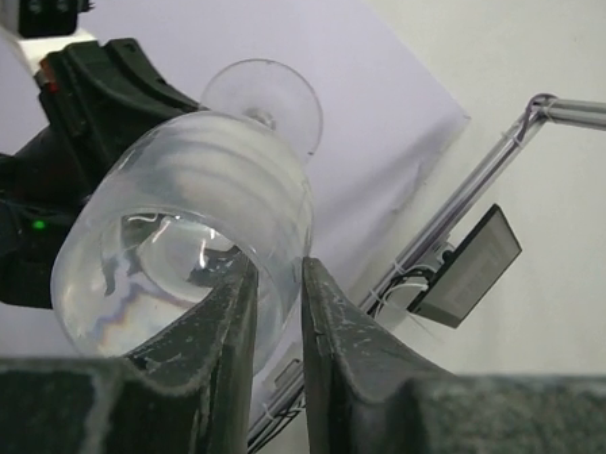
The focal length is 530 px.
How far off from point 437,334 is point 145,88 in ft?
3.29

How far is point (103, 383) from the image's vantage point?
0.120 feet

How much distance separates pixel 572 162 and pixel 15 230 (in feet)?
3.60

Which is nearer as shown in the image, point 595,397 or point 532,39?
point 595,397

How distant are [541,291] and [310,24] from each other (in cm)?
79.5

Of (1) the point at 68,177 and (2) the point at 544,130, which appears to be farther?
(2) the point at 544,130

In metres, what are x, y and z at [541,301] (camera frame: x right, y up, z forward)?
(0.542, -0.169, 1.226)

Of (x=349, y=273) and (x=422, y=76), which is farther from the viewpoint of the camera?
(x=349, y=273)

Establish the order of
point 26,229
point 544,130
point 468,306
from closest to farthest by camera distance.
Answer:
point 26,229 → point 468,306 → point 544,130

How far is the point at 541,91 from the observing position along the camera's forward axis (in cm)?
105.7

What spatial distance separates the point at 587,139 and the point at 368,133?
51.5cm

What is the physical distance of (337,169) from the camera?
95.9cm

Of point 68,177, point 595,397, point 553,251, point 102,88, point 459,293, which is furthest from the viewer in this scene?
point 553,251

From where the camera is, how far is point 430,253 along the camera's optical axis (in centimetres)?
94.0

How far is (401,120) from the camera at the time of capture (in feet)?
3.17

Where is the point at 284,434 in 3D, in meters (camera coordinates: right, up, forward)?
(-0.036, -0.399, 1.038)

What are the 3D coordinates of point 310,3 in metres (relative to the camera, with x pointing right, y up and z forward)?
(0.012, 0.368, 0.852)

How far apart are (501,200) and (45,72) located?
99.7 cm

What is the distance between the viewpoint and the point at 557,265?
120.6 cm

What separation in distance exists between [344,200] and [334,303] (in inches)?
34.66

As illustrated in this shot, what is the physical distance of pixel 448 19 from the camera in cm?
95.5

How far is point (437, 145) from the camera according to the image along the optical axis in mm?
1006

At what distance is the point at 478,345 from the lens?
1.22 m
